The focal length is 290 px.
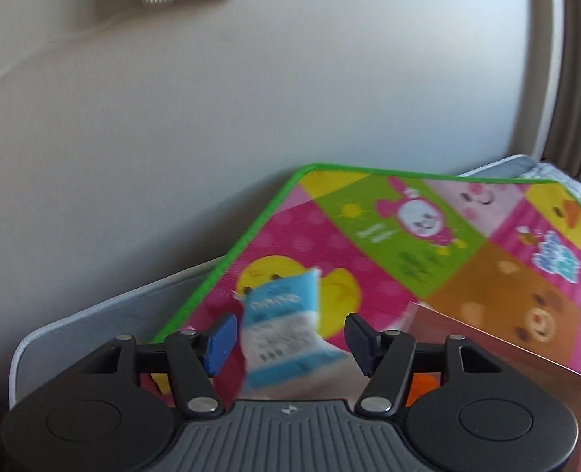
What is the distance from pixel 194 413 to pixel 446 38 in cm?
66.0

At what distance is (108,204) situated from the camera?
0.308m

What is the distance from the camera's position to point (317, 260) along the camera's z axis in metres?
0.328

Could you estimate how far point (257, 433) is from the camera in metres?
0.046

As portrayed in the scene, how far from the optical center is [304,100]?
1.226ft

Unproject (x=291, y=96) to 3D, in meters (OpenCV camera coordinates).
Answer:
(0.001, -0.186, 0.362)

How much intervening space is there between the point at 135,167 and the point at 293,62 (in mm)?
238

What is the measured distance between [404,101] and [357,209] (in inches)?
9.75

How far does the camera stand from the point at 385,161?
20.23 inches

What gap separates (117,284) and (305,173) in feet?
1.026

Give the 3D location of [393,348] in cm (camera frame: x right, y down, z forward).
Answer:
(3.1, 3.4, 8.0)

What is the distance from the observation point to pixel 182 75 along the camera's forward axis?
27.9 cm

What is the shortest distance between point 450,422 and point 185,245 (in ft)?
1.294

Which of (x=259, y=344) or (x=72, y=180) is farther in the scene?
(x=72, y=180)

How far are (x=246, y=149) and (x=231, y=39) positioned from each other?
14.8 centimetres

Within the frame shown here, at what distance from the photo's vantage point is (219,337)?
0.102m

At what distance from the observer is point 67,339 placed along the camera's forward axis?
0.263m

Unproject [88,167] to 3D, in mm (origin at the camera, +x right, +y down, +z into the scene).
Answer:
(-232, -81, 273)

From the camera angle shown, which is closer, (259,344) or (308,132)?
(259,344)

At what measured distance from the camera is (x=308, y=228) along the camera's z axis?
357 millimetres

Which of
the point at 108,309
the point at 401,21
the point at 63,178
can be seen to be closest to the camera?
the point at 63,178

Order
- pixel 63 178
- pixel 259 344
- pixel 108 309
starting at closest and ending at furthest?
1. pixel 259 344
2. pixel 63 178
3. pixel 108 309
